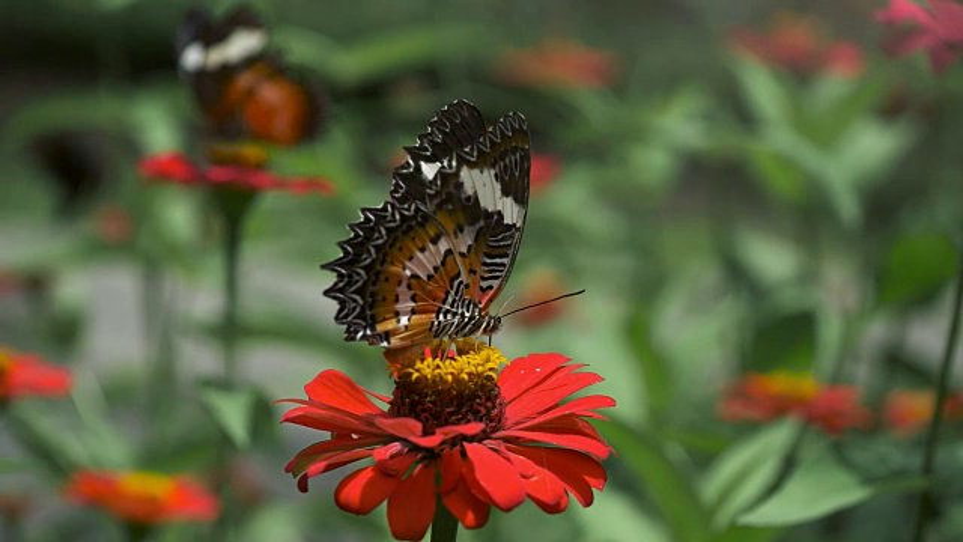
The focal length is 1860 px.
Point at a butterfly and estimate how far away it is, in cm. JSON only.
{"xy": [437, 237], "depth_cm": 36.3}
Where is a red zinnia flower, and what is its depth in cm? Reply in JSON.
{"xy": [226, 175], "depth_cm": 46.2}
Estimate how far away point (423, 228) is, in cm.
36.0
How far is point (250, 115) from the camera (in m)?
0.506
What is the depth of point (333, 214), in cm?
63.9
